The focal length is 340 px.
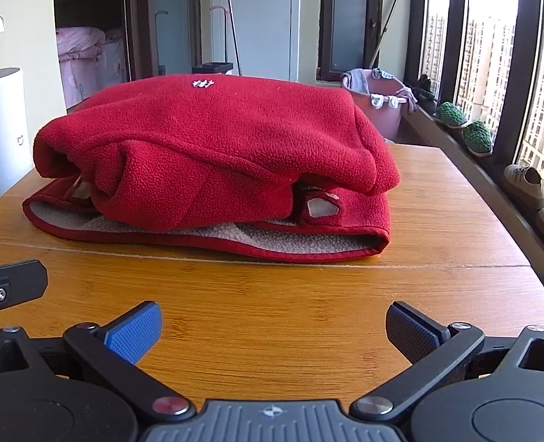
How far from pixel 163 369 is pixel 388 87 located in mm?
2216

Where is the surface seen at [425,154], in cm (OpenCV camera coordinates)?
(21.6, -9.4, 44.8)

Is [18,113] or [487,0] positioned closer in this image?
[18,113]

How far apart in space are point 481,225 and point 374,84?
2033 mm

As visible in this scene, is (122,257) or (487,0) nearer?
(122,257)

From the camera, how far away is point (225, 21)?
2.041 m

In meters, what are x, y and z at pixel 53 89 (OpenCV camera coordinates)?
(-0.594, -0.360, 0.754)

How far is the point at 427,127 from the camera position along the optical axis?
68.70 inches

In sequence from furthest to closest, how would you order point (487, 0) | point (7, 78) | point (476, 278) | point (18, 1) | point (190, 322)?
point (487, 0) > point (18, 1) > point (7, 78) > point (476, 278) > point (190, 322)

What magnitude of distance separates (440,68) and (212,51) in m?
1.538

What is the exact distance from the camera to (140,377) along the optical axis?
65 mm

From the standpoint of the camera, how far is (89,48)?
1645 mm

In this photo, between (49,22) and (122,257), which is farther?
(49,22)

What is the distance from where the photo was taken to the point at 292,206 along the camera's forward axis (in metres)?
0.263

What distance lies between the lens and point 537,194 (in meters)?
0.862

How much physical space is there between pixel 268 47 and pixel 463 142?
4.885 feet

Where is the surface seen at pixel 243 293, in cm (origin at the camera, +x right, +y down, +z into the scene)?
(-2.0, 5.0, 23.5)

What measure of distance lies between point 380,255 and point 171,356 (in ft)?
0.580

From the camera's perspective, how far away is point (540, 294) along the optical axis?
0.222m

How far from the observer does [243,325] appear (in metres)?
0.210

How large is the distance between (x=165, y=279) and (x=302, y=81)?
7.855 ft

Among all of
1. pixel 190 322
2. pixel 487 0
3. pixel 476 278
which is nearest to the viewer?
pixel 190 322

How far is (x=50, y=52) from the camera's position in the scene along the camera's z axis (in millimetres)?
708
